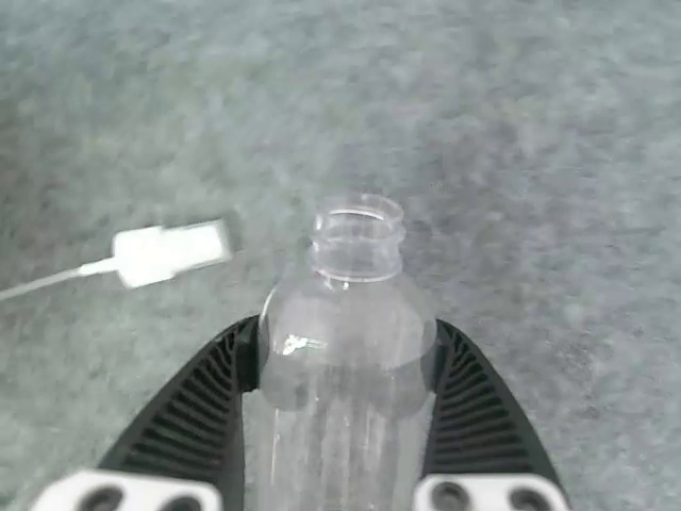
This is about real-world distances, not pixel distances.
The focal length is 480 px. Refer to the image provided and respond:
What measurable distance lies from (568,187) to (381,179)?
0.084 metres

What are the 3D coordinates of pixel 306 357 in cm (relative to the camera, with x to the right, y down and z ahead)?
(-1.1, 2.6, 12.2)

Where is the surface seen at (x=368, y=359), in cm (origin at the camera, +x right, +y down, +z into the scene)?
(0.5, 2.6, 12.2)

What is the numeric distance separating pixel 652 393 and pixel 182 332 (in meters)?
0.206

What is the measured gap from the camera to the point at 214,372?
109mm

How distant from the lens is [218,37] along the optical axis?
21.9 centimetres

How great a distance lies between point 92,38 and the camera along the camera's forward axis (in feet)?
0.715

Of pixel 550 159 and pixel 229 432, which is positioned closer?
pixel 229 432

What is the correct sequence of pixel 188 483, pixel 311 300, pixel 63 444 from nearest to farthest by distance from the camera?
1. pixel 188 483
2. pixel 311 300
3. pixel 63 444

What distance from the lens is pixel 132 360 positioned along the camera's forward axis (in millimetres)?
206

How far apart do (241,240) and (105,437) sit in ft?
0.327

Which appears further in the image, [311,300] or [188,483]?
[311,300]

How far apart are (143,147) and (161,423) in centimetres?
15.7

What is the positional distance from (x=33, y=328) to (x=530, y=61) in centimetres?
25.0

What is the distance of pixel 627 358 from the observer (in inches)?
8.30

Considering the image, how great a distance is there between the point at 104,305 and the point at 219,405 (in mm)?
135

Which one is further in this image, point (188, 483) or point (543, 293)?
point (543, 293)

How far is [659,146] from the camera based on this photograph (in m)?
0.218

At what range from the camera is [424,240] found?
0.213 metres

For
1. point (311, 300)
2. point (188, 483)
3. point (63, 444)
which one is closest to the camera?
point (188, 483)

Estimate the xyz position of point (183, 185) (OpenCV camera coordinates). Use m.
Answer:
(-0.074, -0.031, 0.213)

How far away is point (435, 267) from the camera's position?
21.2 centimetres

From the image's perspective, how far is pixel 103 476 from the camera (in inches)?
2.96
